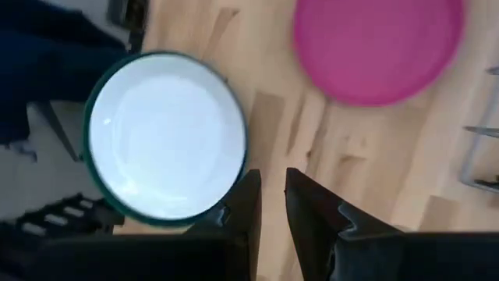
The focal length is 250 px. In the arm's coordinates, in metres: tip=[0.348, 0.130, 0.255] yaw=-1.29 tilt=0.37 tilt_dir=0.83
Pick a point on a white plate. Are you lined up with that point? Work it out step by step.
White plate: pixel (165, 145)
Going straight down, the gripper lands at: (293, 144)
Error right in the image ≈ -0.193 m
Error up in the image ≈ -0.004 m
Image right, in the arm's axes = (cos(yaw), sin(yaw)) = (cos(-1.29), sin(-1.29)) = (0.277, -0.961)
Image up, in the arm's axes = (-sin(yaw), cos(yaw)) = (0.961, 0.277)
Move = error right · image right + error up · image up = -0.193 · (0.277, -0.961) + (-0.004) · (0.961, 0.277) = (-0.057, 0.184) m
Goal = tip + move = (0.348, 0.130) + (-0.057, 0.184) = (0.291, 0.314) m
Length of the move = √((-0.057)² + 0.184²) = 0.193 m
Lined up (within 0.02 m)? 0.193 ≥ 0.02, so no
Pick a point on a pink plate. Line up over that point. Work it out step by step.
Pink plate: pixel (376, 45)
Going straight down, the gripper lands at: (293, 144)
Error right in the image ≈ 0.109 m
Error up in the image ≈ 0.131 m
Image right, in the arm's axes = (cos(yaw), sin(yaw)) = (cos(-1.29), sin(-1.29)) = (0.277, -0.961)
Image up, in the arm's axes = (-sin(yaw), cos(yaw)) = (0.961, 0.277)
Move = error right · image right + error up · image up = 0.109 · (0.277, -0.961) + 0.131 · (0.961, 0.277) = (0.156, -0.068) m
Goal = tip + move = (0.348, 0.130) + (0.156, -0.068) = (0.504, 0.062) m
Length of the move = √(0.156² + (-0.068)²) = 0.170 m
Lined up already (within 0.02 m)? 0.170 ≥ 0.02, so no
